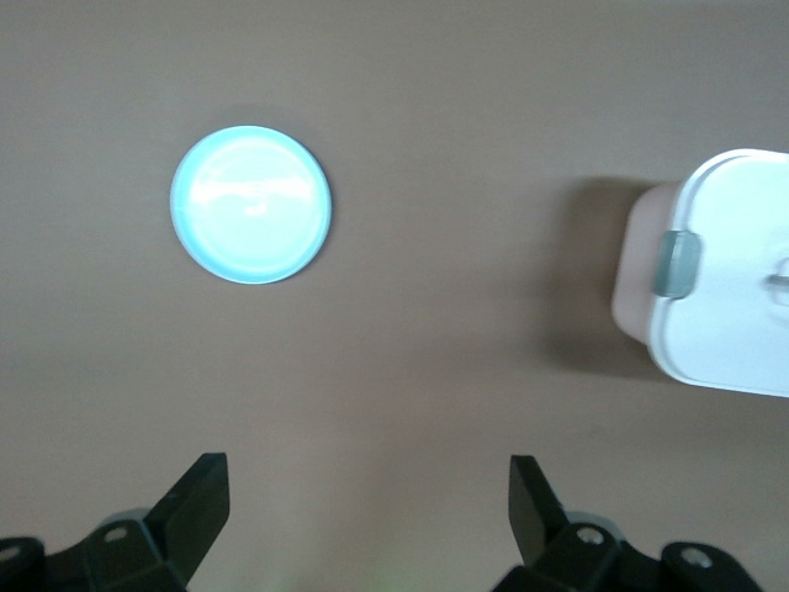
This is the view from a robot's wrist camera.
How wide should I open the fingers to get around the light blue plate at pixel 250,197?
18.9 cm

